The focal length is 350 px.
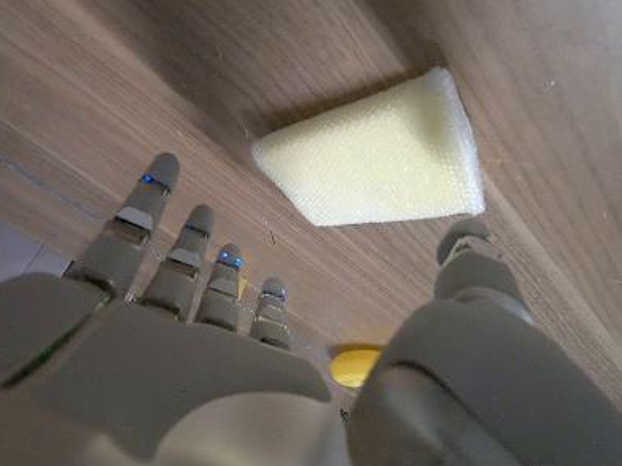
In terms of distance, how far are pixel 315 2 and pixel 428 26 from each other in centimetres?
4.5

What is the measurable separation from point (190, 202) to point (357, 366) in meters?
0.29

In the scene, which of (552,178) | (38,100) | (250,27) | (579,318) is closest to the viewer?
(250,27)

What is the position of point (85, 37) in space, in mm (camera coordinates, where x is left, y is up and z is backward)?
(127, 102, -187)

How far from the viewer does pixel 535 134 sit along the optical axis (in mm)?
169

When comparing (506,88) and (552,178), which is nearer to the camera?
(506,88)

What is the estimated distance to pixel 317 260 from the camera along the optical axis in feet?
1.04

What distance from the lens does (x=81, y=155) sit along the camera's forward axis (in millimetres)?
286

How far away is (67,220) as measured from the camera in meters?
0.42

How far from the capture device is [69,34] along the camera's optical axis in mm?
188

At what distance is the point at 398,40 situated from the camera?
0.15 m

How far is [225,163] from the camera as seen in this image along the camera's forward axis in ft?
0.79

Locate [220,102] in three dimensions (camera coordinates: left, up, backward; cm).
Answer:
(5.3, 6.9, -20.0)

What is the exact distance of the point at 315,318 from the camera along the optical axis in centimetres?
43.8

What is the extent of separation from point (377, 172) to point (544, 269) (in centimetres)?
13.7

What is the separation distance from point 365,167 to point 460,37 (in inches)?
2.42

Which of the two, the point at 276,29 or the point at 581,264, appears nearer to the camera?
the point at 276,29

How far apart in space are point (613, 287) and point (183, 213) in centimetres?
31.3

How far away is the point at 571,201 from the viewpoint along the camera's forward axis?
0.634ft

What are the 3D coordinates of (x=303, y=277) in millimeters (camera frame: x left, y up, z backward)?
(10, -42, -355)

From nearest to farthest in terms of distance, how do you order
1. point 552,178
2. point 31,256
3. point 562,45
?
point 562,45
point 552,178
point 31,256

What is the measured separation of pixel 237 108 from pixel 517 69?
0.13 meters

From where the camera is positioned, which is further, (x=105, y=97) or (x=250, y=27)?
(x=105, y=97)
